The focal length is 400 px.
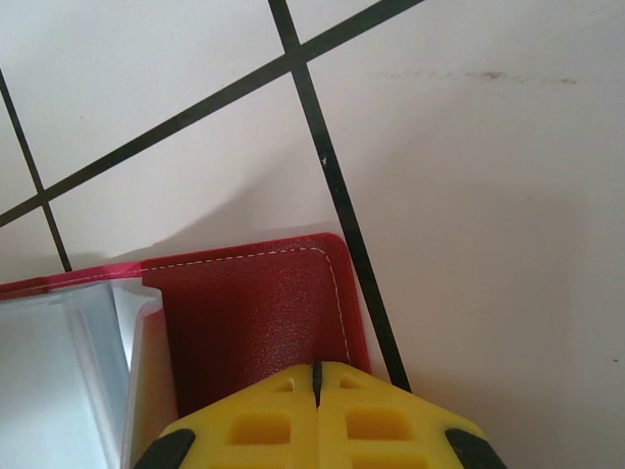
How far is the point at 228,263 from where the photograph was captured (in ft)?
0.335

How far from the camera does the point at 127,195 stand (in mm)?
115

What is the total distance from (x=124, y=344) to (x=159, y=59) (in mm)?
81

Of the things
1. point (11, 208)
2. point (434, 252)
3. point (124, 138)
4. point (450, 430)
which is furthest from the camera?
point (11, 208)

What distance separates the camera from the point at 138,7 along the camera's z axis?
102 mm

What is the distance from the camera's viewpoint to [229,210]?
0.332 ft

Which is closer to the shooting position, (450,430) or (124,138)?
(450,430)

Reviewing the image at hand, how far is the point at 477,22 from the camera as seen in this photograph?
72 mm

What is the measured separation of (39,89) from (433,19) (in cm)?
11.7

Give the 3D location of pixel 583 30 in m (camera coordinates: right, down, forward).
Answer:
(0.044, -0.034, 0.066)

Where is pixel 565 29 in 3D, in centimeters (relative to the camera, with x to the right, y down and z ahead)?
(4.2, -3.4, 6.7)

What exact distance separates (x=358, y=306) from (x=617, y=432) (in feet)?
0.174

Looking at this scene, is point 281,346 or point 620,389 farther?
point 281,346

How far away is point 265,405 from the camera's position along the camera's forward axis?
0.233 ft

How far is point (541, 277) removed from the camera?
75mm

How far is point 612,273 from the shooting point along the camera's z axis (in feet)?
0.230

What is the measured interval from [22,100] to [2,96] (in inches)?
0.41

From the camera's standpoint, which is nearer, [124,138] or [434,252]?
[434,252]

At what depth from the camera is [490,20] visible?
71 mm

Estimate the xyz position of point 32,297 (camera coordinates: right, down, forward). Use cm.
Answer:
(-9.2, 2.1, 13.0)

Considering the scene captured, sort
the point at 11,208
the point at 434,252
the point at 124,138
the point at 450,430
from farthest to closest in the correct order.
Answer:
the point at 11,208
the point at 124,138
the point at 434,252
the point at 450,430
